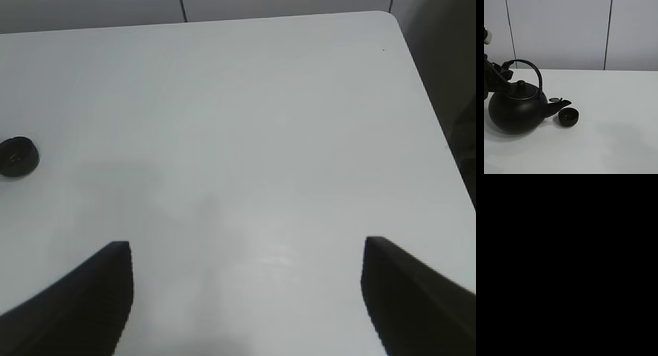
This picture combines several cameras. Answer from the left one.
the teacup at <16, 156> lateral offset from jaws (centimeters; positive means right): -21.0
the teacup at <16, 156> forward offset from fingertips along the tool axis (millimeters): 329
